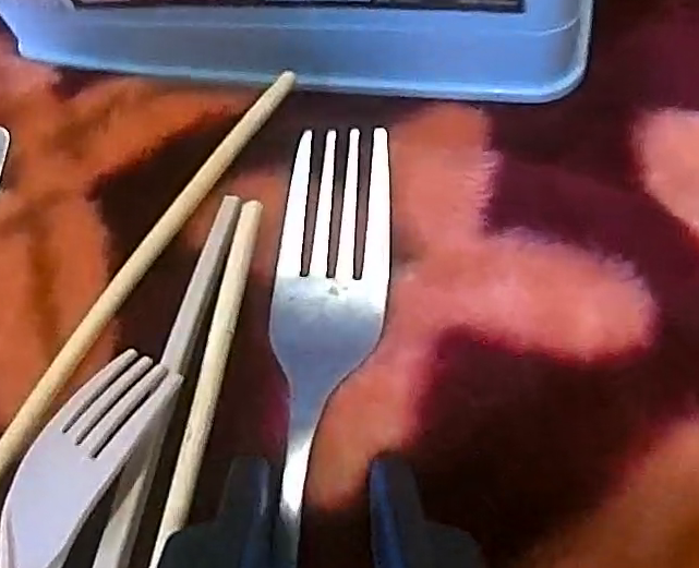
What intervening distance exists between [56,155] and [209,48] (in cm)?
5.3

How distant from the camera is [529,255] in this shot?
5.37 inches

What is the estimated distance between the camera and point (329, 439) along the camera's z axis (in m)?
0.12

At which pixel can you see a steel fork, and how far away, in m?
(320,311), 0.137 m

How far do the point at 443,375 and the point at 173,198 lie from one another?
78 mm

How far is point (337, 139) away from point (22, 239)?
0.283 feet

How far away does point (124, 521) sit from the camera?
0.383 ft

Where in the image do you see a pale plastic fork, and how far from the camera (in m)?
[85,475], 0.115 m

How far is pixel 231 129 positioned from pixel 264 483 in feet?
0.31

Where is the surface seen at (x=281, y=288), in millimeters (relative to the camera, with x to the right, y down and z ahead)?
(-14, 1, 140)

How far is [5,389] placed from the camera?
14.0 cm

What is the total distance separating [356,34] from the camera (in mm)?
156

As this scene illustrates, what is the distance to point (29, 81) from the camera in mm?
195

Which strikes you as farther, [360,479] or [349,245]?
[349,245]

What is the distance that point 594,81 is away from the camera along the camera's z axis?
0.527 ft

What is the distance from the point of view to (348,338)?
13.3 cm

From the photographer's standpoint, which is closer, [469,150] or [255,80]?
[469,150]

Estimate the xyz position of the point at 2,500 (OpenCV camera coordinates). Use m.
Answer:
(-0.075, 0.047, 0.126)

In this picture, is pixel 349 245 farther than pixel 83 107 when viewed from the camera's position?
No
